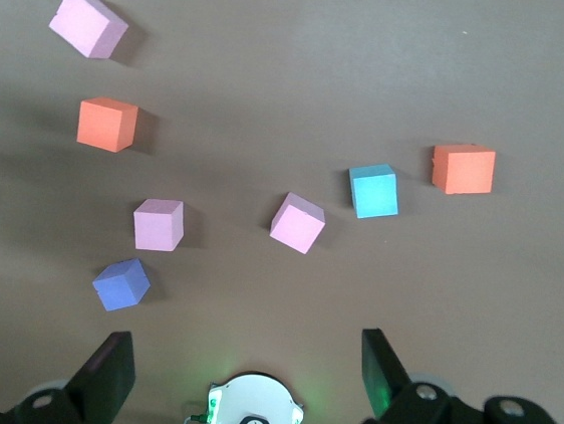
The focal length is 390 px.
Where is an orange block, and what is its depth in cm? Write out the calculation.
Position in the image: (107, 121)
Edges: (79, 119), (134, 128)
Span in pixels = √((134 − 79)² + (128 − 119)²) = 56 px
True span ≈ 7.7 cm
Distance = focal length × true span / span in pixels = 390 × 7.7 / 56 = 53.6 cm
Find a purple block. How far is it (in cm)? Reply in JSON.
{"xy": [121, 286], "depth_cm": 62.8}
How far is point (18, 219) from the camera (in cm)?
67.4
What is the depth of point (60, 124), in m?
0.615
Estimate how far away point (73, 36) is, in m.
0.513
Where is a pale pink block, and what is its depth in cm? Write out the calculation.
Position in the image: (299, 219)
Edges: (286, 245), (309, 202)
Span in pixels = √((309 − 286)² + (245 − 202)²) = 49 px
True span ≈ 7.5 cm
Distance = focal length × true span / span in pixels = 390 × 7.5 / 49 = 59.7 cm
